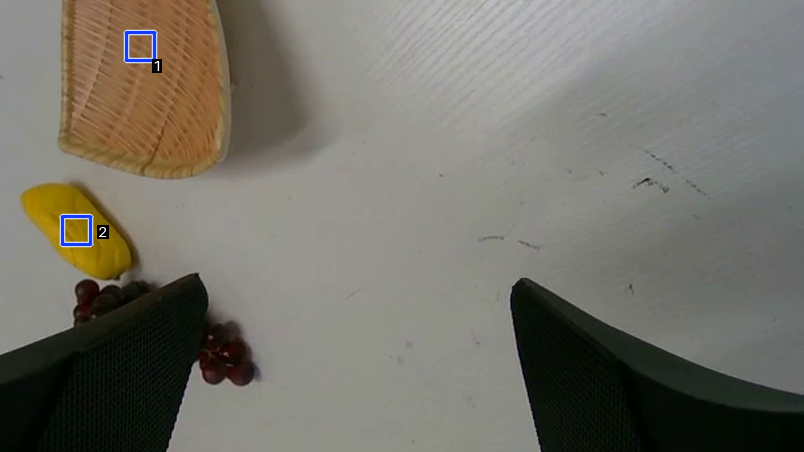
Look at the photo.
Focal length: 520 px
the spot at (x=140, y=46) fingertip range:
33 cm
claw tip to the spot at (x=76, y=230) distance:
42 cm
